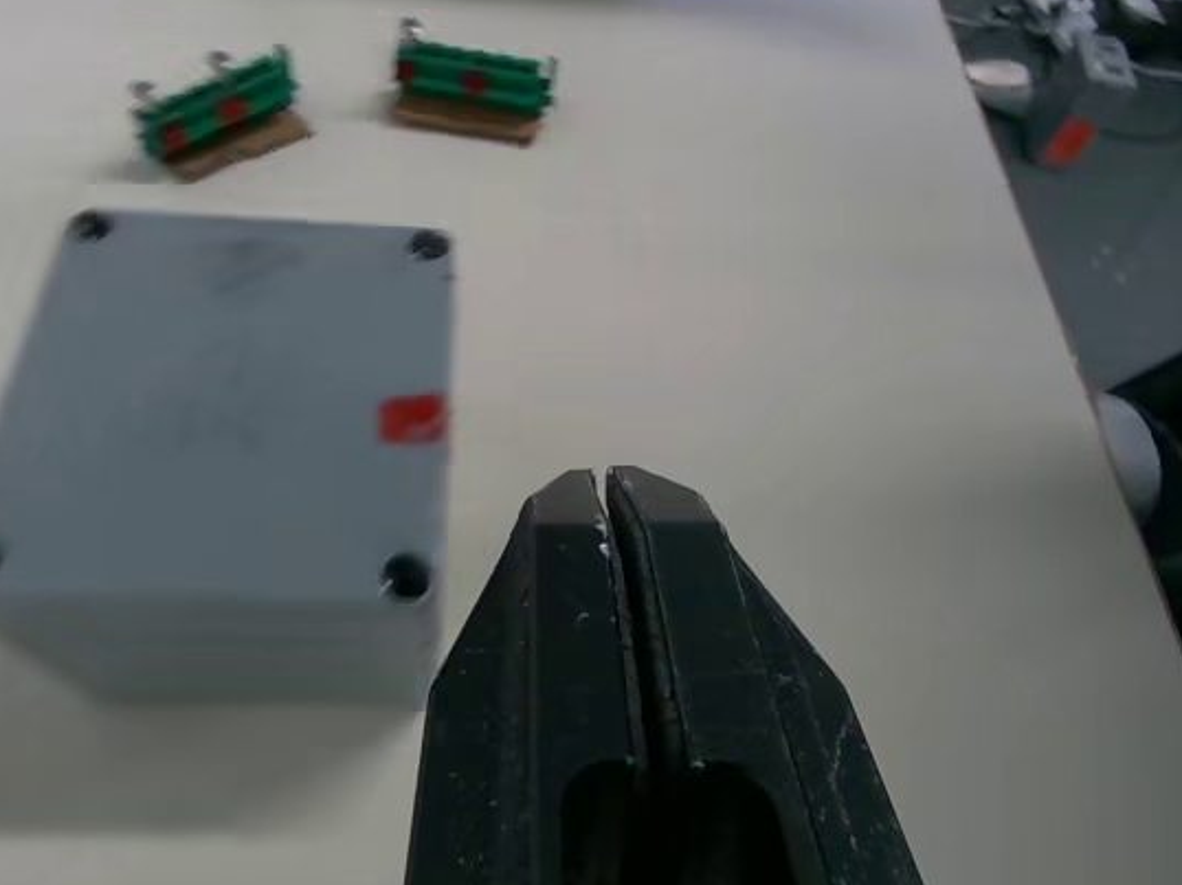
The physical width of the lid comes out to 6.9cm.
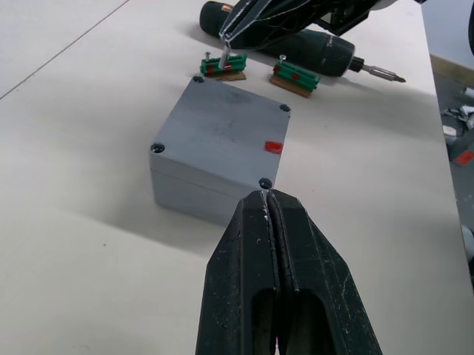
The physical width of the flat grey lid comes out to 6.6cm.
